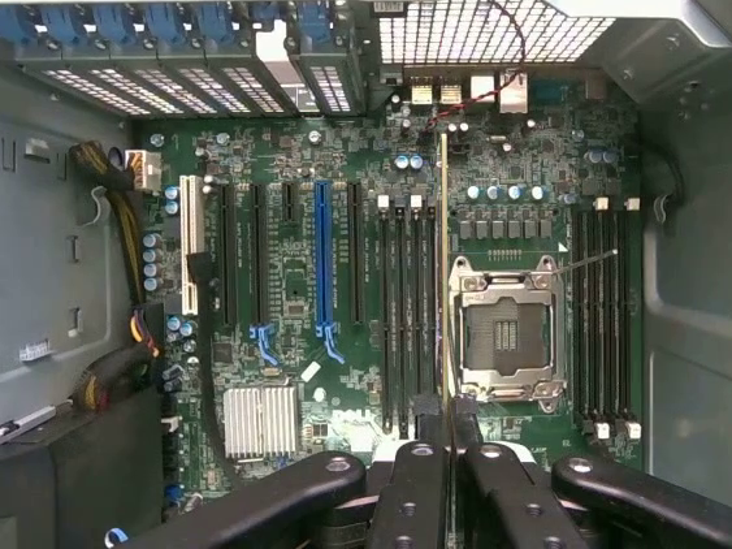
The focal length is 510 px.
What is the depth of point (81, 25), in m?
0.212
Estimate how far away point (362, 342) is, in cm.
33.3
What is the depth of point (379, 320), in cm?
33.3
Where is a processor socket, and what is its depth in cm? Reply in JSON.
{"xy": [507, 314], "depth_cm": 33.3}
